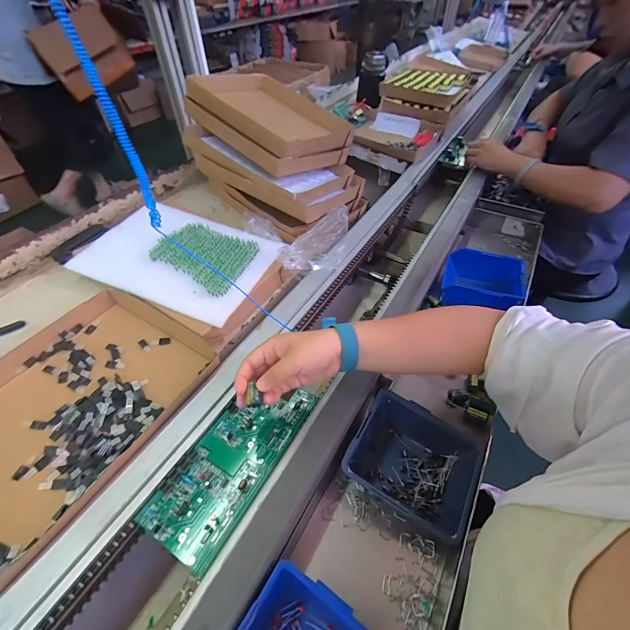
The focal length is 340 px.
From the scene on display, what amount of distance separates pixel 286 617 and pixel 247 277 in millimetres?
449

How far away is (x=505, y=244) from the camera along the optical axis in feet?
2.562

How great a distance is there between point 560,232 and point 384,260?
0.498m

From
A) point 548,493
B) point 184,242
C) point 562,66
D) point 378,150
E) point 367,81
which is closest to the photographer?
point 548,493

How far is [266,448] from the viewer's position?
1.332 feet

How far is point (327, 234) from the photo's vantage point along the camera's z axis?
2.044ft

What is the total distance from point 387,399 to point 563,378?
0.648 ft

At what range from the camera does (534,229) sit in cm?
75.6

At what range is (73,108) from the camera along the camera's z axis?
1917 millimetres

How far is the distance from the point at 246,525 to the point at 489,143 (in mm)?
971

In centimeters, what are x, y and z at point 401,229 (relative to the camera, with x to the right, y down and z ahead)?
(23.2, -22.9, 90.6)

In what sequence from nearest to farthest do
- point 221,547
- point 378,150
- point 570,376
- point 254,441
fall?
point 570,376 < point 221,547 < point 254,441 < point 378,150

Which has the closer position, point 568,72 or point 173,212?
point 173,212

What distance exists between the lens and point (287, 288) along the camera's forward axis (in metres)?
0.632

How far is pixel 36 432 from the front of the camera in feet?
1.353

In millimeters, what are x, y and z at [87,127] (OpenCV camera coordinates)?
(-1374, -1137, 2038)

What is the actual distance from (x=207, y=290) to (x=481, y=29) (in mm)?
2483

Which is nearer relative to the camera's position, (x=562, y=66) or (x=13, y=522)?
(x=13, y=522)

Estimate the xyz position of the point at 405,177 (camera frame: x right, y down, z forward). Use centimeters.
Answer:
(25.1, -38.0, 93.3)

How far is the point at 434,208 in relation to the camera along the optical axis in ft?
3.361

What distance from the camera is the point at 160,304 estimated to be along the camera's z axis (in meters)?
0.524

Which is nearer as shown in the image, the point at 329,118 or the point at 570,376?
the point at 570,376

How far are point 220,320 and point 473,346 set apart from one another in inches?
13.69
